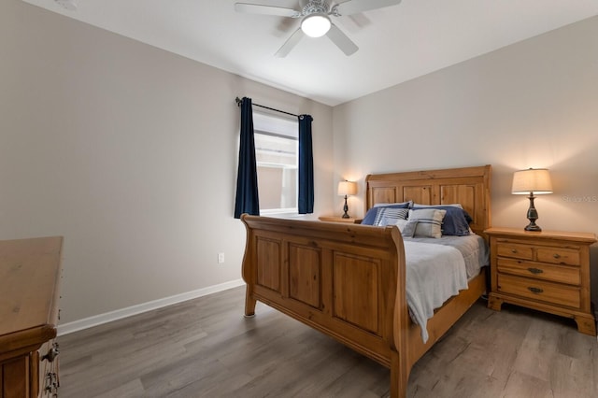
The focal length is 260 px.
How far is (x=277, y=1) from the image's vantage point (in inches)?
86.7

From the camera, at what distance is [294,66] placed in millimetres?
3281

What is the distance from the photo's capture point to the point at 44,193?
2207 millimetres

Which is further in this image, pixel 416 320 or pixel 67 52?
pixel 67 52

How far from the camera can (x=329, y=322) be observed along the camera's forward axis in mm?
1817

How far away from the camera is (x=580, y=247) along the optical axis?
7.20 feet

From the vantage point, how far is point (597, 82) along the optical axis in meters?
2.44

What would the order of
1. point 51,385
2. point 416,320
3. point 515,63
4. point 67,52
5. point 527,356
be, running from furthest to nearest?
point 515,63 > point 67,52 > point 527,356 > point 416,320 > point 51,385

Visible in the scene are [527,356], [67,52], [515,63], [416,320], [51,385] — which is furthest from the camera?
[515,63]

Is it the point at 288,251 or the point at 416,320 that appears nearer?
the point at 416,320

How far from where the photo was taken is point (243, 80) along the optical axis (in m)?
3.49

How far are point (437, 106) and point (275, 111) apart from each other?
2.23 metres

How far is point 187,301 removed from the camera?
2941 mm

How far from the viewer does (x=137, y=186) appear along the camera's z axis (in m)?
2.68

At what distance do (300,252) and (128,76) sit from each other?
247cm

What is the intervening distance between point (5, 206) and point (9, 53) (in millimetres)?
1225

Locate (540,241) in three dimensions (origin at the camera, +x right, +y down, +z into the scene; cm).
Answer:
(220, 39, 238)

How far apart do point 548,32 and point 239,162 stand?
142 inches

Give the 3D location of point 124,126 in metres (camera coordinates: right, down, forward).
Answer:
(-1.74, -0.72, 2.60)

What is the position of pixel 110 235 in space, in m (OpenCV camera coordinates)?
(-1.81, 0.36, 2.52)

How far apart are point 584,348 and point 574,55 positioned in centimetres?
264

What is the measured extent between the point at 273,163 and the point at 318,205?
1.15 meters

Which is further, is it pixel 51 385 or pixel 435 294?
pixel 435 294
